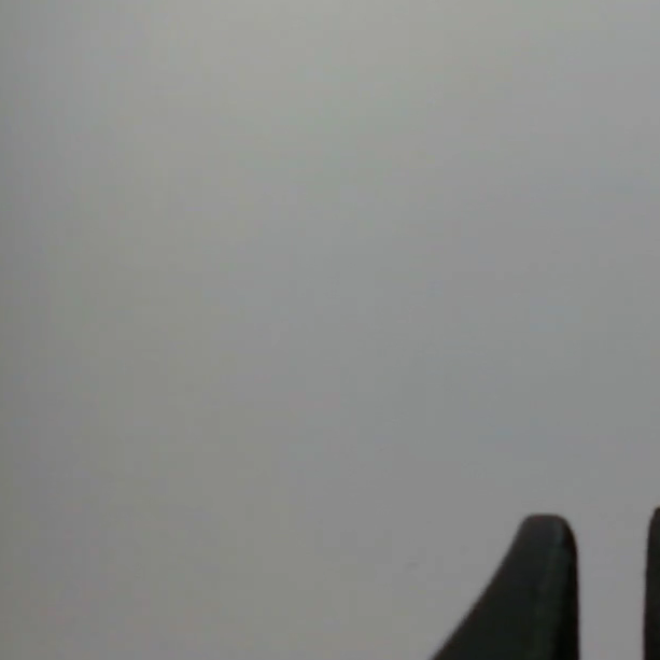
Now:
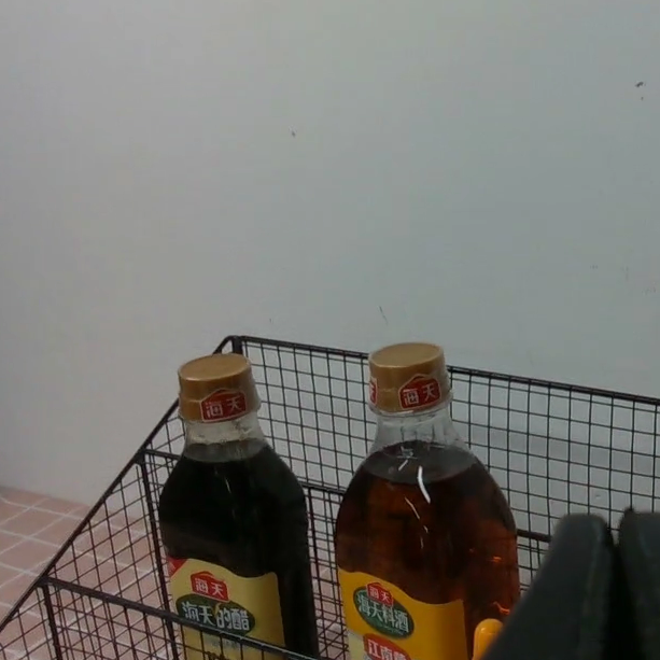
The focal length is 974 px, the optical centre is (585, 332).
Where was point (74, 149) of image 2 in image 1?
[141, 463]
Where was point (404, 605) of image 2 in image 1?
out of view
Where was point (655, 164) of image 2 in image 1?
out of view
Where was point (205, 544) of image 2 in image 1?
out of view
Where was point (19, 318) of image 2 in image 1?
[15, 625]
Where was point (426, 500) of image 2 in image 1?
out of view
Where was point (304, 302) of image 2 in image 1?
out of view
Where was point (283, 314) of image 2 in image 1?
out of view
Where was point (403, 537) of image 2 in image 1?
out of view
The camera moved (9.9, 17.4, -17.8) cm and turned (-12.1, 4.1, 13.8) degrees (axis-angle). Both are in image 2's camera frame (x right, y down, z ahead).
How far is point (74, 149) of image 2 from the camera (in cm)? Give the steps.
Match in image 1: (141, 463)
Lens distortion: small
With the camera's turn undone = (141, 463) rotated by (12.1, -4.1, -13.8) degrees = (84, 372)
Parallax in y = 372 - 149 = 223 px
Pixels from centre = 372 - 332 = 40 px
Depth = (focal length · move down - pixels from centre · move ahead) / parallax = (974 · 17.4 - 40 · (-17.8)) / 223 = (16947.6 - (-712)) / 223 = 17659.6 / 223 = 79.2 cm
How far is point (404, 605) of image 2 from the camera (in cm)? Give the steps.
Match in image 1: out of view, so can't triangulate
Depth ≈ 44.1 cm
